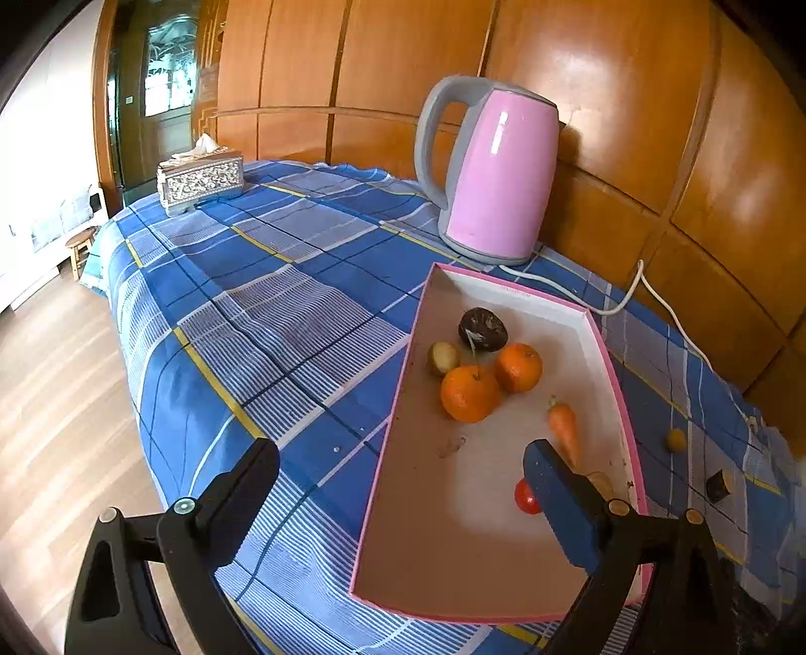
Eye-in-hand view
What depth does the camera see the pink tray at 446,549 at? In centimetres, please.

14.7 cm

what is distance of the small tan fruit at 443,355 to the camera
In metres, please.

0.225 m

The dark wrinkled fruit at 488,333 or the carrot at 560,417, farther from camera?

the dark wrinkled fruit

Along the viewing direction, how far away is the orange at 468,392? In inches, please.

7.6 in

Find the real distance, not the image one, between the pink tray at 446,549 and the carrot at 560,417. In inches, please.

5.0 in

